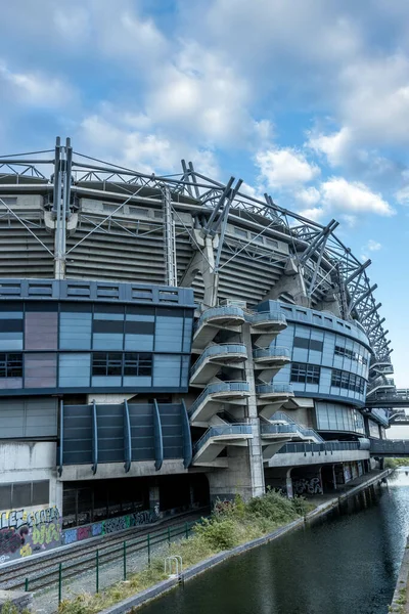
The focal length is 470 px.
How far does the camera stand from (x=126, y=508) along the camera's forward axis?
41594 mm

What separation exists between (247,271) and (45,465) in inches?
1255

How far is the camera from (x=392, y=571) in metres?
21.3

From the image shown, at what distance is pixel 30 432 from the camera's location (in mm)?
38750

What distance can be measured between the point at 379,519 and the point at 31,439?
1132 inches

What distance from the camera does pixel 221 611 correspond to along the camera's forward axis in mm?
16953

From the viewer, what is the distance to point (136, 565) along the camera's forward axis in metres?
23.6

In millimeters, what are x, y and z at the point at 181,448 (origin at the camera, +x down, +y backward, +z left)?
(11777, -39031, 1913)

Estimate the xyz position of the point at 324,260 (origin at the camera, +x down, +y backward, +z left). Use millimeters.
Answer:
(-6480, -65375, -16734)

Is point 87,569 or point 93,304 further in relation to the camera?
point 93,304

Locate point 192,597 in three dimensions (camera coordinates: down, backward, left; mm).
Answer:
(11435, -18516, 464)

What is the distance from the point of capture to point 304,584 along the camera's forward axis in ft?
65.4

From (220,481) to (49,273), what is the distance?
26125 millimetres

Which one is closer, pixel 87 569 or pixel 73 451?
pixel 87 569

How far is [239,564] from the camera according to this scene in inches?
931

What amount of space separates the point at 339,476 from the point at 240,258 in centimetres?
3253

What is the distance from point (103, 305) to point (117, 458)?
12.3 metres

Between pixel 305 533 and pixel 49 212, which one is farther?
pixel 49 212

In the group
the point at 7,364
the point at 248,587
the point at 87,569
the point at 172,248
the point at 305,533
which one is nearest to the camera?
the point at 248,587

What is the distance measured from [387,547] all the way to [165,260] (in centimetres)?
3101

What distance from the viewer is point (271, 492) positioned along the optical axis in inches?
1484

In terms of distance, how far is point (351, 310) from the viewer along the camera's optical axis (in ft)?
242

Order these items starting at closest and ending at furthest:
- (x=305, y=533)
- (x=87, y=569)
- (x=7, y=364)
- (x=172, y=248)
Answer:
1. (x=87, y=569)
2. (x=305, y=533)
3. (x=7, y=364)
4. (x=172, y=248)
